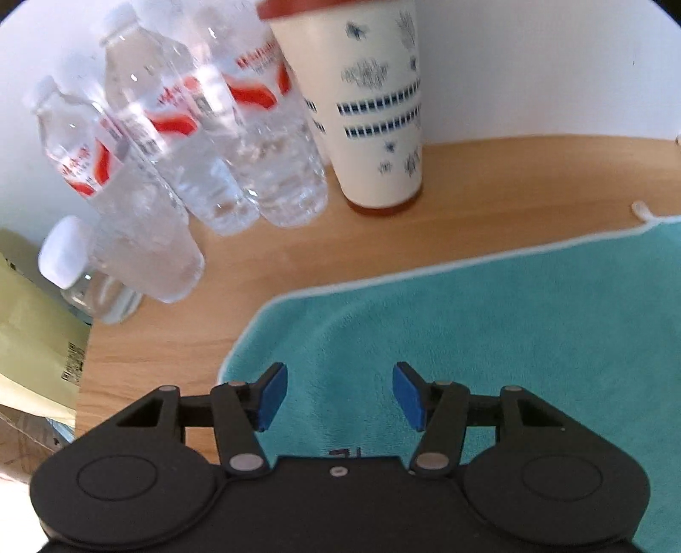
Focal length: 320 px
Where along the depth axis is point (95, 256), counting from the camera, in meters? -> 0.218 meters
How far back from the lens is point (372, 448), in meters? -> 0.171 meters
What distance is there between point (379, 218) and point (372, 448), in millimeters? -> 179 millimeters
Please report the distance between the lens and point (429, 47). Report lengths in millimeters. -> 208 millimeters
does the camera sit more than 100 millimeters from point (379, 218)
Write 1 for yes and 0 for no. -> 1
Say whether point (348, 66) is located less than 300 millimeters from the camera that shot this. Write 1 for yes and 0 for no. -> 1
